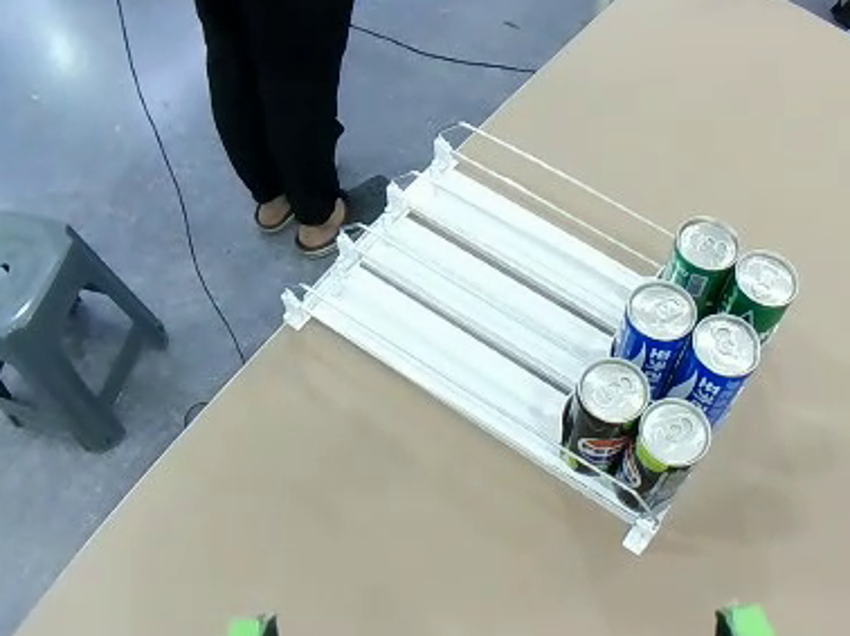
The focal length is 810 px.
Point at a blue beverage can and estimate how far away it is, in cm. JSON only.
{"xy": [725, 351], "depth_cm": 56.4}
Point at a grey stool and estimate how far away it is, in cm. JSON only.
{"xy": [19, 279], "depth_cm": 128.0}
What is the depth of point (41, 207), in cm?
188.0
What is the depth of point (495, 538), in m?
0.644
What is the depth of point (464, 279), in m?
0.746
